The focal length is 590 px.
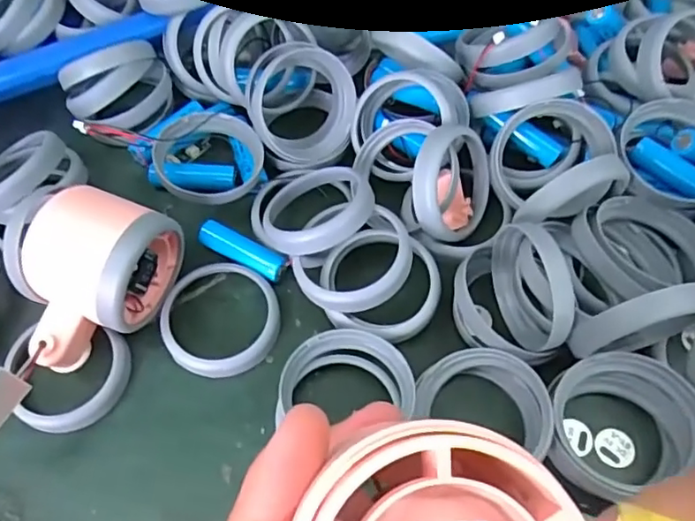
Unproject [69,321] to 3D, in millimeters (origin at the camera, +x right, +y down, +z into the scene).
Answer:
(-125, 28, 262)

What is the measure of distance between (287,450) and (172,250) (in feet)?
0.64

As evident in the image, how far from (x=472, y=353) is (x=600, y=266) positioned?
0.07m

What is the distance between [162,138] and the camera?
31.7 centimetres

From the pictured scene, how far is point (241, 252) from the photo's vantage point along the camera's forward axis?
30.4 cm

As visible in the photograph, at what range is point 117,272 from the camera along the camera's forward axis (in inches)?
9.91

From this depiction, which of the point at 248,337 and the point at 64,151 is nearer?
the point at 248,337

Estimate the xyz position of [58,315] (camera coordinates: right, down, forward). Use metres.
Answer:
(-0.131, 0.025, 0.264)

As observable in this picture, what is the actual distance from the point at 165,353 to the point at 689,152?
0.28 m

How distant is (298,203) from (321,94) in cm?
7.8

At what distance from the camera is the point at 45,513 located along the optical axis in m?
0.26

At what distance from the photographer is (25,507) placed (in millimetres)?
255

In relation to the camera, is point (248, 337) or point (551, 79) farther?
point (551, 79)

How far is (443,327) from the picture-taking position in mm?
294

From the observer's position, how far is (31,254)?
260 mm

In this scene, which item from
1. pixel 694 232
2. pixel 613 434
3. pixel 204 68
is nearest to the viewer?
pixel 613 434

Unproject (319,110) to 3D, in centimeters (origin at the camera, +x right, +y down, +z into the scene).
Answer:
(-1.7, -9.1, 36.2)

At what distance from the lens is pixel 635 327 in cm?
24.8

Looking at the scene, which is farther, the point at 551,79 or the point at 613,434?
the point at 551,79

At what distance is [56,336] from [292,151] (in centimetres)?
15.5

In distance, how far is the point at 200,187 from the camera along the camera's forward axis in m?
0.33

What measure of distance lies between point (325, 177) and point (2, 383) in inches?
7.04

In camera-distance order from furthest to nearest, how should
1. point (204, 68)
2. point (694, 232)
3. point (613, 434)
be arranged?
point (204, 68) → point (694, 232) → point (613, 434)
